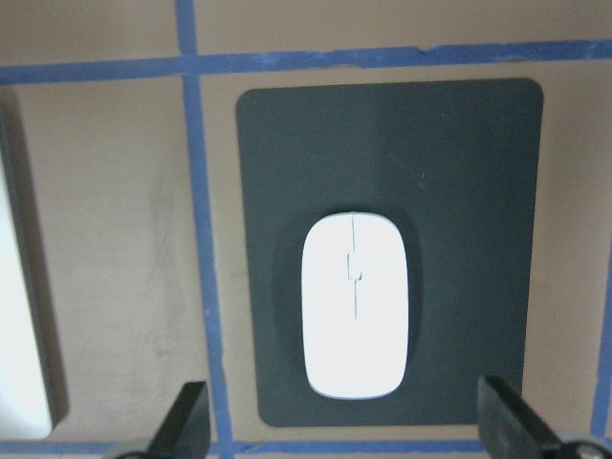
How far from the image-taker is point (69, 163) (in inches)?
9.86

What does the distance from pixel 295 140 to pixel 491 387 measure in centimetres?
15.9

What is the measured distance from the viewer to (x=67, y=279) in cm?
26.6

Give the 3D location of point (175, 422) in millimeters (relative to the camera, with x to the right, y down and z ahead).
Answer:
(-37, 53, 119)

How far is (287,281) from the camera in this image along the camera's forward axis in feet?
0.86

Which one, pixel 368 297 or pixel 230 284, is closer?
pixel 368 297

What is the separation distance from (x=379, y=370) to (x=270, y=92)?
16.7cm

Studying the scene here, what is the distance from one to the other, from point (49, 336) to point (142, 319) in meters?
0.06

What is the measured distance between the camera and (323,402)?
0.28 meters

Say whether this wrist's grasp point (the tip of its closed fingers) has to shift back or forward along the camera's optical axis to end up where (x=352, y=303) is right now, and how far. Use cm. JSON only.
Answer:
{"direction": "forward", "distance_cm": 8.2}

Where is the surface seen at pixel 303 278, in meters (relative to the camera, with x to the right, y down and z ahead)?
(-0.004, 0.028, 0.240)

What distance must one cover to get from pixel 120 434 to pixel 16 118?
20.5 centimetres

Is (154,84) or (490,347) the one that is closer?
(154,84)

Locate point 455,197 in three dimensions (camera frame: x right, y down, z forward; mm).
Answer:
(80, -16, 247)

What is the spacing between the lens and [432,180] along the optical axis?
0.25 metres

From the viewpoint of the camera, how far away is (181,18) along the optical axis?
23.2 cm

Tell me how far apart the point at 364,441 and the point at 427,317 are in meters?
0.09

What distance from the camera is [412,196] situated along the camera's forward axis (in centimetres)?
24.8

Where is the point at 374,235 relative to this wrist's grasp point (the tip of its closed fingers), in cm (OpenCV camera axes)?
(2.3, -5.5, 7.7)

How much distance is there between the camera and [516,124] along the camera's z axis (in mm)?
238

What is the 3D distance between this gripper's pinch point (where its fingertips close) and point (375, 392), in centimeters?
10.8

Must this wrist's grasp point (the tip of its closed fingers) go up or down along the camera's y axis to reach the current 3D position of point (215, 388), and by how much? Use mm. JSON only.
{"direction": "down", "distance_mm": 42}

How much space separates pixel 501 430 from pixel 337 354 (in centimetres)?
12.9

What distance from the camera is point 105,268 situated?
26.3cm
